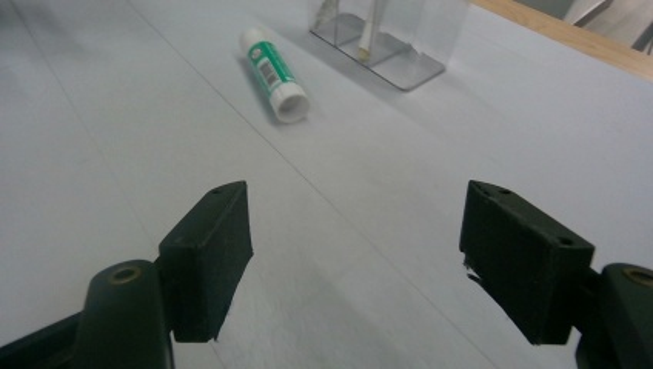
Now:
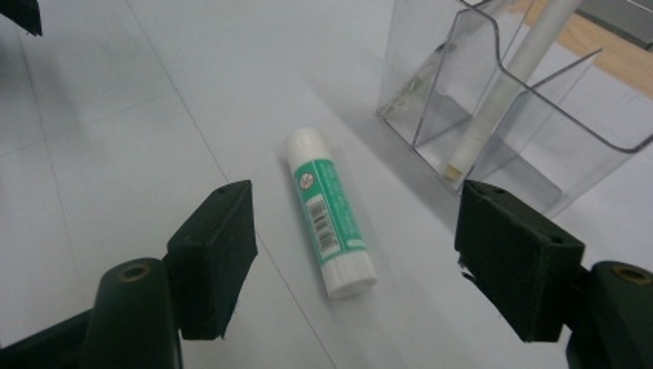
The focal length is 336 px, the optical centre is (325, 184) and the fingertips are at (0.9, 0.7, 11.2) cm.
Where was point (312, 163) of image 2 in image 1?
[259, 43]
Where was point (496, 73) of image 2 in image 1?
out of view
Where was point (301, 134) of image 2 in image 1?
[249, 30]
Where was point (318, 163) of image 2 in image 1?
[263, 43]
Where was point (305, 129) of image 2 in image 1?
[252, 28]
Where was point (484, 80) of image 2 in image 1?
out of view
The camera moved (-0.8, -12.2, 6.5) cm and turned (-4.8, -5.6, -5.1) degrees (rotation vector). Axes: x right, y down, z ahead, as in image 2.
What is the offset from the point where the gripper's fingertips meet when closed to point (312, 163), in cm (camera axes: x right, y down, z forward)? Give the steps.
Match in image 1: (259, 43)
Lens distortion: small
Corrected for the turn = (259, 43) rotated by (4.8, 5.6, 5.1) degrees = (305, 7)
Shift in y = 7 - 163 = -156 px
Pixels from centre = 7 - 184 = -177 px
Depth = (focal length * move down - pixels from centre * move ahead) / shift = (336 * (-12.2) - (-177) * 6.5) / (-156) = (-4099.2 - (-1150.5)) / (-156) = -2948.7 / (-156) = 18.9 cm
Right of the camera = (x - centre x) * depth / focal length = (312 - 325) * 18.9 / 336 = -0.7 cm
Down from the camera = (y - centre y) * depth / focal length = (163 - 184) * 18.9 / 336 = -1.2 cm
Offset = (right, down, depth) - fingertips = (-0.7, -1.2, 18.9) - (0.9, 0.7, 11.2) = (-1.6, -1.9, 7.7) cm
Between the fingers? no
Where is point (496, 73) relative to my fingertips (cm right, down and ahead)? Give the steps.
Match in image 1: out of view, so can't triangulate
Depth ~ 14.0 cm
Right of the camera = (x - centre x) * depth / focal length = (496 - 325) * 14.0 / 336 = 7.1 cm
Down from the camera = (y - centre y) * depth / focal length = (73 - 184) * 14.0 / 336 = -4.6 cm
Offset = (right, down, depth) - fingertips = (7.1, -4.6, 14.0) - (0.9, 0.7, 11.2) = (6.2, -5.3, 2.8) cm
Between the fingers? no
